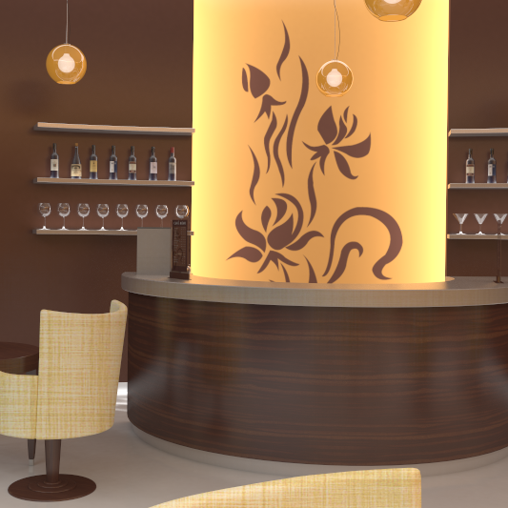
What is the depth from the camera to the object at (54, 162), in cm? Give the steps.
Opposite edges: (54, 143), (54, 178)
Real size across the line of sight ≈ 29.2 cm
Size in the image = 178 − 143 = 35 px
Focal length ≈ 850 px
Depth = focal length × real size ÷ size in the image = 850 × 29.2 ÷ 35 = 709.1 cm
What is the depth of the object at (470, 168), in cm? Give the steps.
Opposite edges: (470, 148), (470, 183)
Real size across the line of sight ≈ 28.9 cm
Size in the image = 183 − 148 = 35 px
Depth = focal length × real size ÷ size in the image = 850 × 28.9 ÷ 35 = 701.9 cm
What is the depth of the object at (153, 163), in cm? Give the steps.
Opposite edges: (154, 146), (153, 181)
Real size across the line of sight ≈ 29.5 cm
Size in the image = √((154 − 153)² + (181 − 146)²) = 35 px
Depth = focal length × real size ÷ size in the image = 850 × 29.5 ÷ 35 = 716.4 cm
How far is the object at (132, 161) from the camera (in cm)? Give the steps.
Opposite edges: (132, 146), (132, 180)
Real size across the line of sight ≈ 29.1 cm
Size in the image = 180 − 146 = 34 px
Depth = focal length × real size ÷ size in the image = 850 × 29.1 ÷ 34 = 727.5 cm
